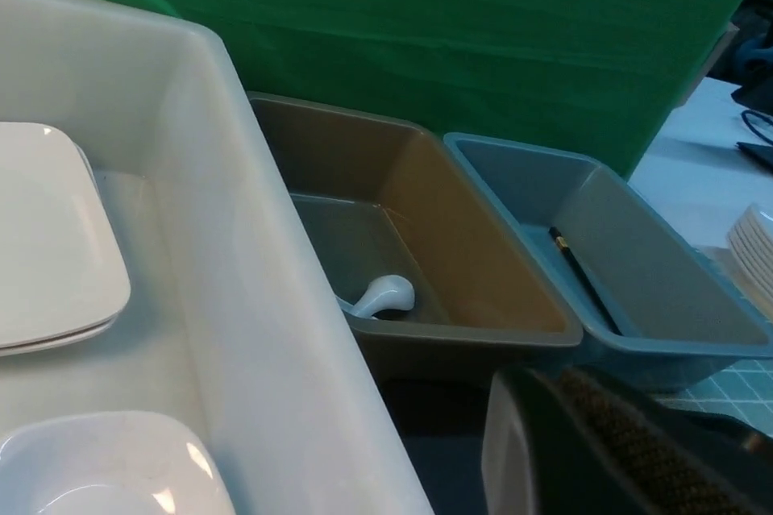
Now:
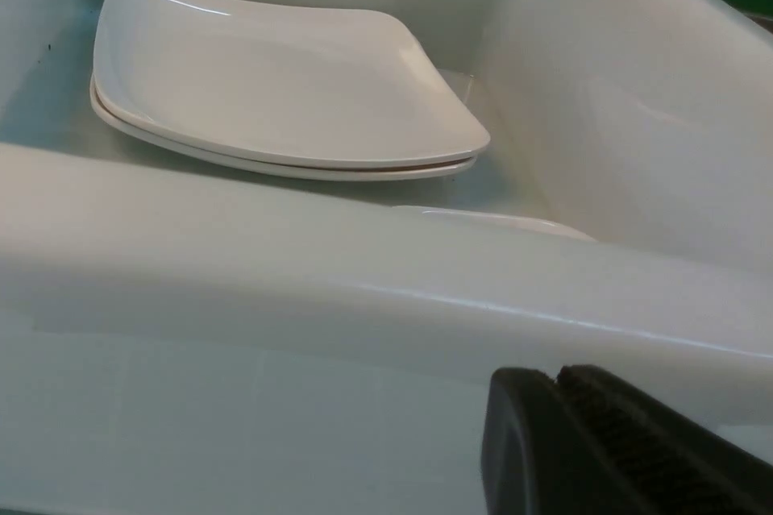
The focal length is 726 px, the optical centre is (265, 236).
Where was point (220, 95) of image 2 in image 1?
out of view
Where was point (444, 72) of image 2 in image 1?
[119, 173]
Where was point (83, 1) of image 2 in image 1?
out of view
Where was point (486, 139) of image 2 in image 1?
[127, 297]
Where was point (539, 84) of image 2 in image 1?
[187, 215]
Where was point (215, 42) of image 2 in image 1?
out of view
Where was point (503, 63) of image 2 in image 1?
[166, 176]
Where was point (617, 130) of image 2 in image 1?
[228, 294]
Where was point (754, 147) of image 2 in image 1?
[294, 362]
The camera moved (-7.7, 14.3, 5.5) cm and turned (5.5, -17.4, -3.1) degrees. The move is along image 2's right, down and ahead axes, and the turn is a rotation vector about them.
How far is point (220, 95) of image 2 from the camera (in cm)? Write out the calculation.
Match in image 1: out of view, so can't triangulate
Depth by eye ≈ 45.0 cm
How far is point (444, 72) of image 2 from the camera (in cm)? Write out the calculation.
Match in image 1: (119, 173)
Lens distortion: small
Without the rotation = (119, 173) rotated by (-5.5, 17.4, 3.1) degrees = (344, 242)
Shift in y = 242 - 72 = 170 px
Pixels from centre = 242 - 236 = 6 px
Depth = (focal length * move down - pixels from centre * move ahead) / shift = (726 * 14.3 - 6 * 5.5) / 170 = (10381.8 - 33) / 170 = 10348.8 / 170 = 60.9 cm
